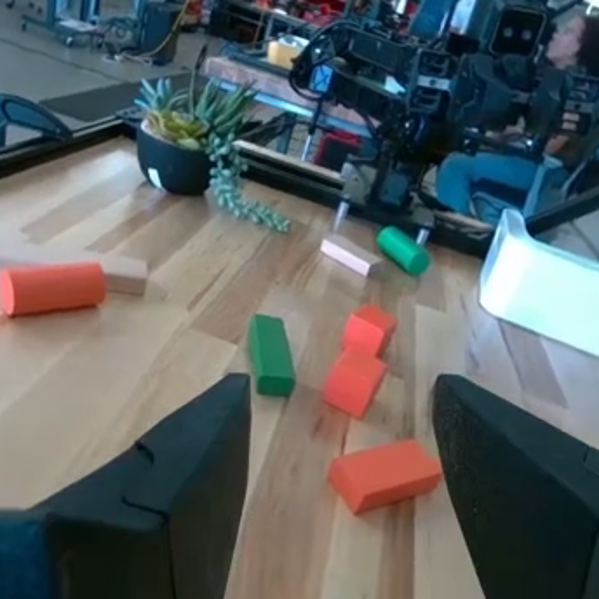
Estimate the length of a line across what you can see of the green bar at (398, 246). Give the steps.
Physical size: about 6.8 cm
Opposite edges: (380, 231), (426, 269)
Apparent size = sqrt((426 - 380)^2 + (269 - 231)^2) = 60 px
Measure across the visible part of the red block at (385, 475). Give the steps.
Physical size: about 3.0 cm
Opposite edges: (377, 447), (393, 501)
Apparent size = sqrt((393 - 377)^2 + (501 - 447)^2) = 56 px
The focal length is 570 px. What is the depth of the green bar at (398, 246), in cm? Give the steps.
Depth = focal length * physical size / apparent size = 570 * 6.8 / 60 = 64.6 cm
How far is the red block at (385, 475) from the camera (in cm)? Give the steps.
Depth = focal length * physical size / apparent size = 570 * 3.0 / 56 = 30.5 cm
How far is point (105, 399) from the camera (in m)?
0.321
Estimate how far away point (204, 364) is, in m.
0.375
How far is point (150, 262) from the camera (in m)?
0.478
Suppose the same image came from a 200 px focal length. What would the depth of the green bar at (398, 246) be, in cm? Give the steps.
Depth = focal length * physical size / apparent size = 200 * 6.8 / 60 = 22.7 cm
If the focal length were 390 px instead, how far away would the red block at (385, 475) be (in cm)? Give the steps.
Depth = focal length * physical size / apparent size = 390 * 3.0 / 56 = 20.9 cm
